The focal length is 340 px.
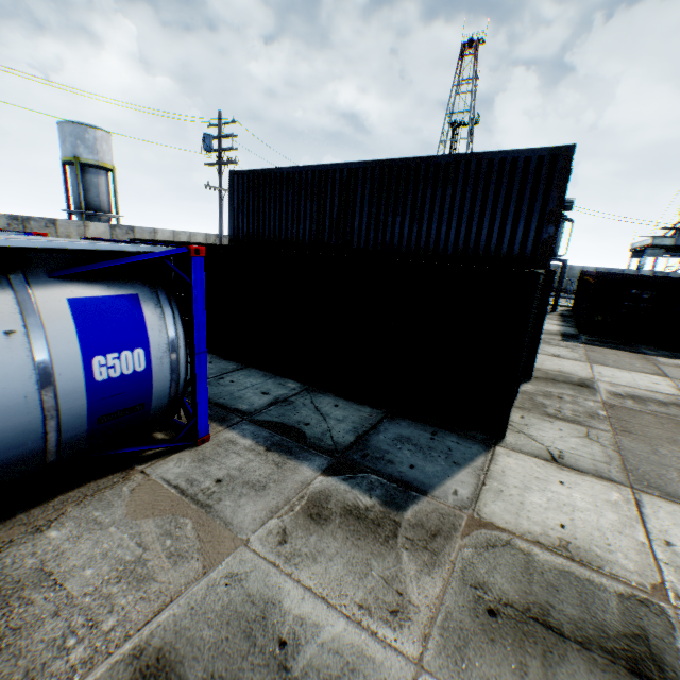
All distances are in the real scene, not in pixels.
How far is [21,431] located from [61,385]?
544 mm

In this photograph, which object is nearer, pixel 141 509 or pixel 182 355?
pixel 141 509

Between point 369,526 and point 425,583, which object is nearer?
point 425,583

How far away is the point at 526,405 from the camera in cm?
778

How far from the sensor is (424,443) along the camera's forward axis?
5.87 metres

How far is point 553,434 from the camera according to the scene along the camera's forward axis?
654 centimetres

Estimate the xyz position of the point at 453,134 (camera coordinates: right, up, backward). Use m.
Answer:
(19.24, 34.96, -57.81)

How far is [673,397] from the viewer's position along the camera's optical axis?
8.95 metres

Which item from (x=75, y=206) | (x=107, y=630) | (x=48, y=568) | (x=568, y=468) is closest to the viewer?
(x=107, y=630)

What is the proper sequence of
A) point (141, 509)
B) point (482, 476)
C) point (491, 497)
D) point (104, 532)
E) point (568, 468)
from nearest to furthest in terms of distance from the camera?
point (104, 532) < point (141, 509) < point (491, 497) < point (482, 476) < point (568, 468)

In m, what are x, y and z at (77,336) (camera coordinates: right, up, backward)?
(-2.86, 0.04, -3.70)

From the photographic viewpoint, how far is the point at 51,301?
3561 mm

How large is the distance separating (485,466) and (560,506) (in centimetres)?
105

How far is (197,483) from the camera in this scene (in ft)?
14.7

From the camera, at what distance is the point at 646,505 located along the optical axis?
4730 millimetres

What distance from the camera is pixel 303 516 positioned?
4.07 metres

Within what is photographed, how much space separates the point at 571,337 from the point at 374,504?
50.9ft

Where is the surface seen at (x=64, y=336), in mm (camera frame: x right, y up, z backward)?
(-2924, 39, -3605)

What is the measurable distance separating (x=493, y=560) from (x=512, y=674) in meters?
1.08

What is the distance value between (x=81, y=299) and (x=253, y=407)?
3621mm

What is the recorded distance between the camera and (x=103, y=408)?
160 inches

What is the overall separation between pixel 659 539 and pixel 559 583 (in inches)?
70.4

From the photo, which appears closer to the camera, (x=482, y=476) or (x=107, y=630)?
(x=107, y=630)
